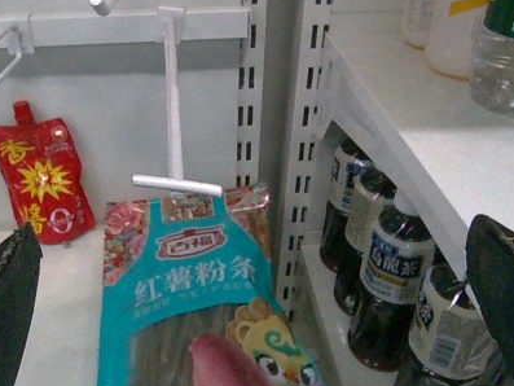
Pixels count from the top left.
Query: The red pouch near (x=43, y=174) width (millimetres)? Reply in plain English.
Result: The real width of the red pouch near (x=43, y=174) is roughly 90 millimeters.
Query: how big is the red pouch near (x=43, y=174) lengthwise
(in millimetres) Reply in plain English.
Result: Lengthwise, the red pouch near (x=43, y=174) comes in at around 176 millimeters.
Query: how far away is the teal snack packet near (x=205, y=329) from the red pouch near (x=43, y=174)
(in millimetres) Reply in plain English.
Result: Between the red pouch near (x=43, y=174) and the teal snack packet near (x=205, y=329), the distance is 263 millimeters.
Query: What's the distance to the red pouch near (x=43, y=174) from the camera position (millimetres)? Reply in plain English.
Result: From where the picture was taken, the red pouch near (x=43, y=174) is about 595 millimeters away.
